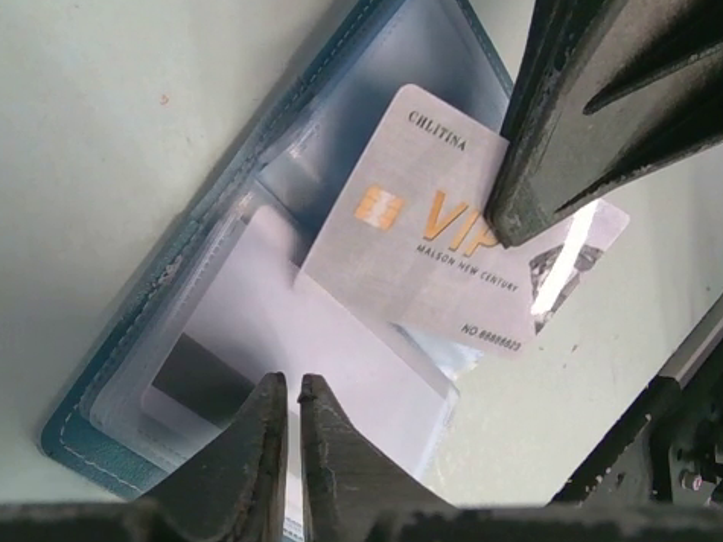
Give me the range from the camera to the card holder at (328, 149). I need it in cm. Approximately 16.3cm
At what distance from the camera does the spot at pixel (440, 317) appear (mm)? Approximately 181mm
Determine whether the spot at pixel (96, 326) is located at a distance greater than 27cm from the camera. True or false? False
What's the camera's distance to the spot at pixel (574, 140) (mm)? Approximately 159mm
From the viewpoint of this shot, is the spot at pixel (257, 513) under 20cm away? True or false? True
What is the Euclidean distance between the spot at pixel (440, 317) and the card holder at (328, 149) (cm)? Approximately 5.5cm
